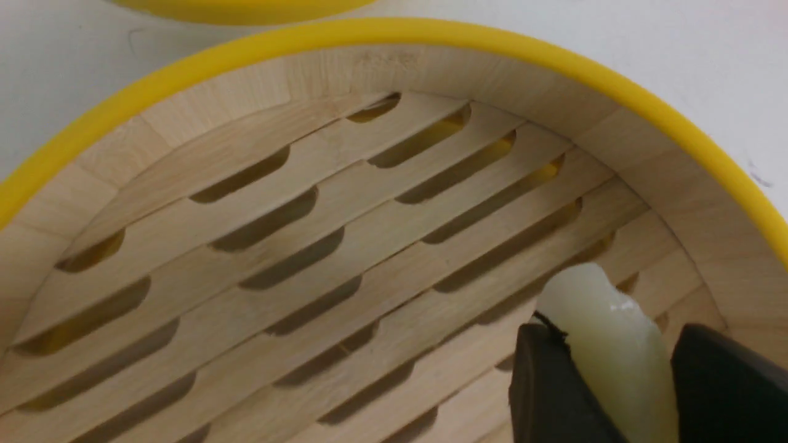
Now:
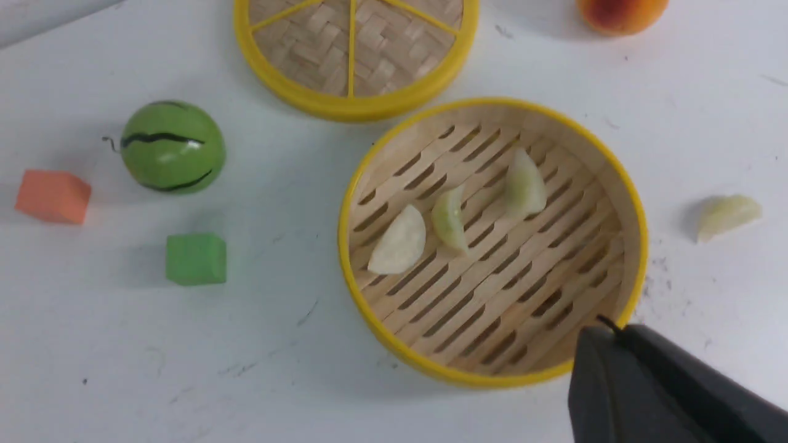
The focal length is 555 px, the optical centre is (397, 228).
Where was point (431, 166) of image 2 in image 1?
[308, 194]
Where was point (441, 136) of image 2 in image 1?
[357, 115]
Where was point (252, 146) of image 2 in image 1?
out of view
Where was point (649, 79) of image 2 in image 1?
out of view
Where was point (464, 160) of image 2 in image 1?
[404, 196]
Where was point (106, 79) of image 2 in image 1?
out of view
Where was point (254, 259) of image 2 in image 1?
out of view
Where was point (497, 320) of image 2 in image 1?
out of view
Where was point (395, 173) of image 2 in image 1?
[199, 194]
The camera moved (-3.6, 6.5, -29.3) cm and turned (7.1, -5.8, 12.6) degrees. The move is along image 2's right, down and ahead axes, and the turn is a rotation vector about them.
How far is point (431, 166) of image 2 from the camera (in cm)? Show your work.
In image 1: (308, 194)
Lens distortion: small
Without the rotation = (308, 194) rotated by (-7.1, 5.8, -12.6) degrees = (367, 276)
Parallax in y = 276 - 166 = 110 px
Pixels from centre = 276 - 228 = 48 px
Depth = (focal length · move down - pixels from centre · move ahead) / parallax = (555 · 6.5 - 48 · (-29.3)) / 110 = (3607.5 - (-1406.4)) / 110 = 5013.9 / 110 = 45.6 cm
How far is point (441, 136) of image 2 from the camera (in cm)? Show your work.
In image 1: (357, 115)
Lens distortion: small
Without the rotation = (357, 115) rotated by (-7.1, 5.8, -12.6) degrees = (397, 190)
Parallax in y = 190 - 136 = 54 px
Pixels from centre = 190 - 228 = -38 px
Depth = (focal length · move down - pixels from centre · move ahead) / parallax = (555 · 6.5 - (-38) · (-29.3)) / 54 = (3607.5 - 1113.4) / 54 = 2494.1 / 54 = 46.2 cm
